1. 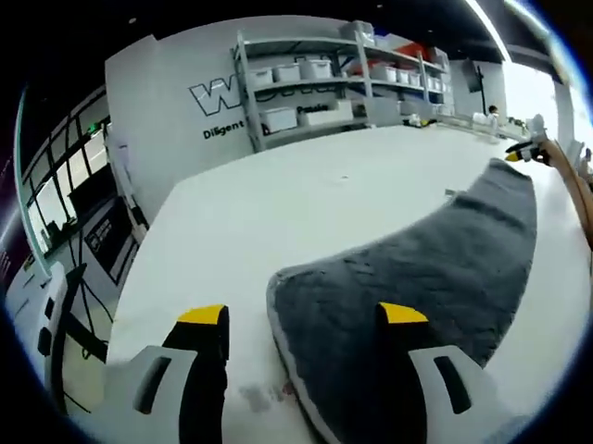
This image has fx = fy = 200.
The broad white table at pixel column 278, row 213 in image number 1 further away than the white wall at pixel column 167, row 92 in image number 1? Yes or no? no
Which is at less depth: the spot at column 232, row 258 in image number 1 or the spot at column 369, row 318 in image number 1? the spot at column 369, row 318 in image number 1
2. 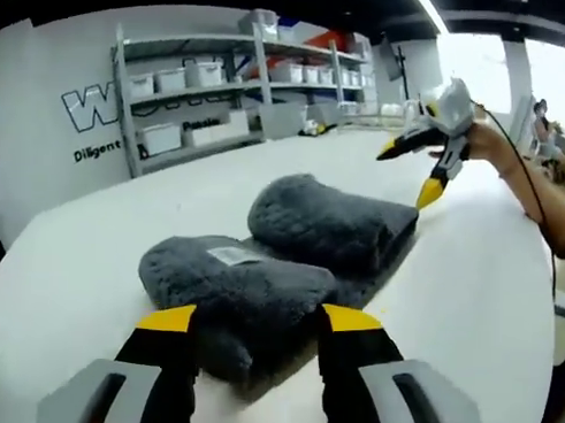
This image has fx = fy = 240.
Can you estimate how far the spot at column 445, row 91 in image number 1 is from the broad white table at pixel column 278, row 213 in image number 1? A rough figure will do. approximately 489 cm
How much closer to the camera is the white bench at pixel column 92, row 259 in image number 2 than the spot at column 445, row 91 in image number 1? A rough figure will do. 239 cm
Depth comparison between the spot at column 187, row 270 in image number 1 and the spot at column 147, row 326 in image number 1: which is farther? the spot at column 187, row 270 in image number 1
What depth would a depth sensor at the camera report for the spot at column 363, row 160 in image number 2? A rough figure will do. approximately 68 cm
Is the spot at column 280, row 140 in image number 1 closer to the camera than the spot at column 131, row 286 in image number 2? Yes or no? no
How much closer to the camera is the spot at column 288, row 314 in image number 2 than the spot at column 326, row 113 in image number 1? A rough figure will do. 202 cm
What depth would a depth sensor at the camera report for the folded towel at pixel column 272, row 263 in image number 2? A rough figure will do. approximately 20 cm
